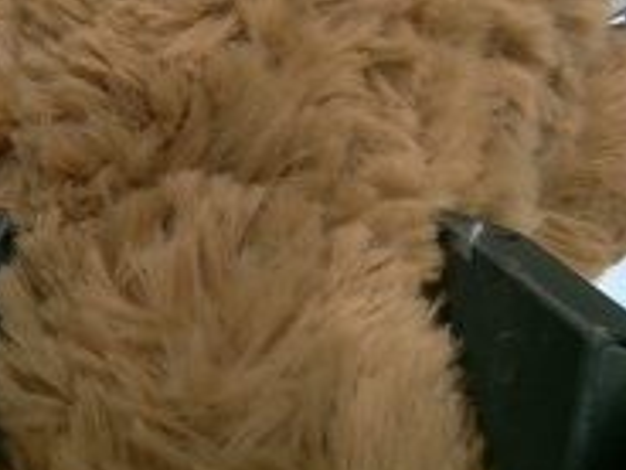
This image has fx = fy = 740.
Measured from the camera, the closer of point (161, 454) and point (559, 161) is point (161, 454).
Along the camera's viewing axis, point (508, 284) is 8.8 cm out.
Taking depth into account, point (311, 28) and point (559, 161) are 5.7 cm apart.
The estimated depth of point (474, 328) from the camera is 9.3 cm.
Point (120, 236) is at a depth of 8.8 cm.
Along the camera's viewing axis, point (341, 246) is 9.3 cm out.
